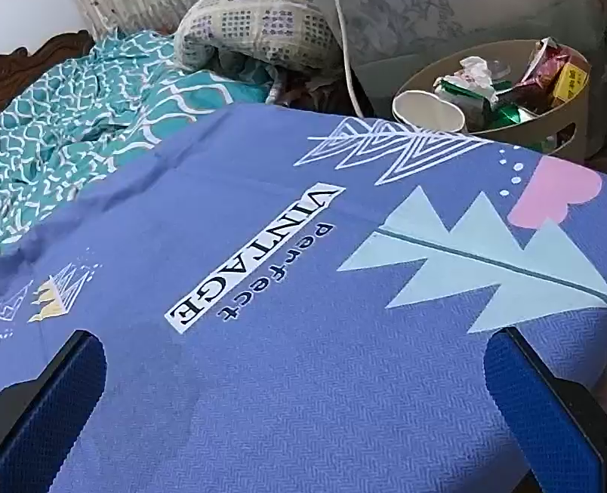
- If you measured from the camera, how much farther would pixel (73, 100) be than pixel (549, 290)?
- approx. 161.9 cm
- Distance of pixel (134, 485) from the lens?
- approx. 22.6 cm
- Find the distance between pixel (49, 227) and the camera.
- approx. 64.5 cm
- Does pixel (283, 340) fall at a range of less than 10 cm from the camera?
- no
